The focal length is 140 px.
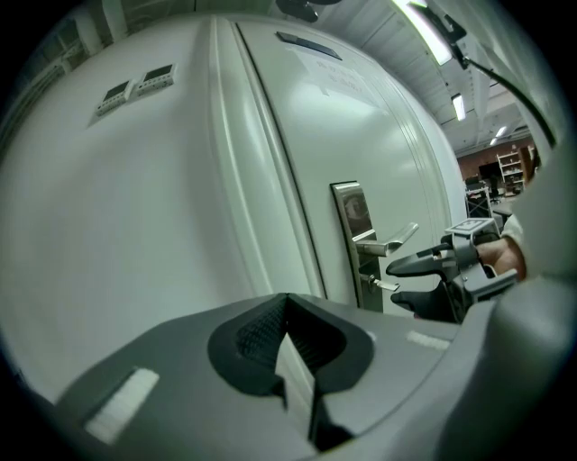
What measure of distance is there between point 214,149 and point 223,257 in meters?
0.143

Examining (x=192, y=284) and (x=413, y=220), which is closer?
(x=192, y=284)

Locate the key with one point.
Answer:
(383, 286)

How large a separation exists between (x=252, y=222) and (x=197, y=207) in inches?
2.99

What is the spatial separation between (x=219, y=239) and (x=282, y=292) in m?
0.107

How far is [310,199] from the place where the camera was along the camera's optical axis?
8.18 inches

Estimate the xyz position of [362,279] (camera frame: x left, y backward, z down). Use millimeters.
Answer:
(-137, -223, 89)

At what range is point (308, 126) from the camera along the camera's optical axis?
0.216 meters

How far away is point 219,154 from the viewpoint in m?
0.147

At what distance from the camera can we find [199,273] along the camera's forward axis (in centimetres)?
15.2

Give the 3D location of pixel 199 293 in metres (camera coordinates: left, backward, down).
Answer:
(0.114, -0.149, 0.082)

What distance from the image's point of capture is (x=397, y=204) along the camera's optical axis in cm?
29.5

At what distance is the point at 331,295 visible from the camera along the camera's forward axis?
213 mm

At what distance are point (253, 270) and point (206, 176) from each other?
0.137 meters

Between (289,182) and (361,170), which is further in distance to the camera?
(361,170)

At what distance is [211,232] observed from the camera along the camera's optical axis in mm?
159

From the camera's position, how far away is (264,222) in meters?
0.169

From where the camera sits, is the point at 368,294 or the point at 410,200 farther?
the point at 410,200
